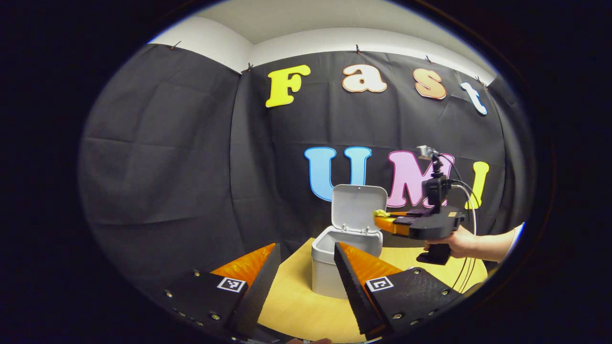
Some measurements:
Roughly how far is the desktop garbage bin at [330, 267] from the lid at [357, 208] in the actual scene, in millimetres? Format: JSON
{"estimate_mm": 256}
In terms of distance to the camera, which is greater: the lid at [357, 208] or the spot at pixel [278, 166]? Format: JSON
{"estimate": "spot at pixel [278, 166]"}
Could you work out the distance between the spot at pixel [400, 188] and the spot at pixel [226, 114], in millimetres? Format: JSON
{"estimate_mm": 1088}
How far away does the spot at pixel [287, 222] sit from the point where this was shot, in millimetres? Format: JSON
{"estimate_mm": 973}
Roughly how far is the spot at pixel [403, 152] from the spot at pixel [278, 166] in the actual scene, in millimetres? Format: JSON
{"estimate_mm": 684}
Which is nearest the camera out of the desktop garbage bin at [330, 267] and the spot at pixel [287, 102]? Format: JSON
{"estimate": "desktop garbage bin at [330, 267]"}
